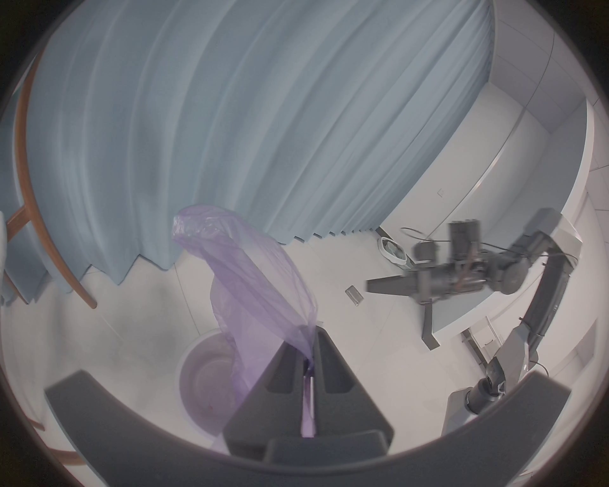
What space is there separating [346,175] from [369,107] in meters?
0.344

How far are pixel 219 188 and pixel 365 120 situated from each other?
59.4 centimetres

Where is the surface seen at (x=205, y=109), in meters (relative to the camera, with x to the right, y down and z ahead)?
(-0.216, -0.295, 0.261)

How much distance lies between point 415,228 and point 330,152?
70.70 inches

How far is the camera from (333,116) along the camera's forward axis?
42.9 centimetres

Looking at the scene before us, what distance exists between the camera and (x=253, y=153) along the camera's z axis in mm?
373

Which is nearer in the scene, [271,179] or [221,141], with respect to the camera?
[221,141]

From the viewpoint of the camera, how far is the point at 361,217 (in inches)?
54.42

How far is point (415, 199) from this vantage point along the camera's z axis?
5.754 feet

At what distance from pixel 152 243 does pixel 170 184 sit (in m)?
0.226

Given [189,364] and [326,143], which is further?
[326,143]

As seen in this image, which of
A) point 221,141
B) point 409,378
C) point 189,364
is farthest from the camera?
point 409,378

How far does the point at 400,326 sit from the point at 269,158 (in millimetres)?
1251

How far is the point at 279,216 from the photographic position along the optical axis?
2.587 ft

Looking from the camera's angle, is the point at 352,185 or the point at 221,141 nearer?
the point at 221,141

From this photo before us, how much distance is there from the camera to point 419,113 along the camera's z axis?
671mm

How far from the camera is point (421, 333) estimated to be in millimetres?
1022

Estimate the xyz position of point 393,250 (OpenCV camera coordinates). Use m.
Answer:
(1.081, 0.080, 1.835)

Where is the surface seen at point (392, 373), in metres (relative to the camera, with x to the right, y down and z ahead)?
(0.462, 0.675, 0.657)

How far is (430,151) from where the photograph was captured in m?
1.211

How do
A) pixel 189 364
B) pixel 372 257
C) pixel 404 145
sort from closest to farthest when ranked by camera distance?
pixel 189 364 → pixel 404 145 → pixel 372 257

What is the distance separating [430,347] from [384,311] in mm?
533

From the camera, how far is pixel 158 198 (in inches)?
11.43
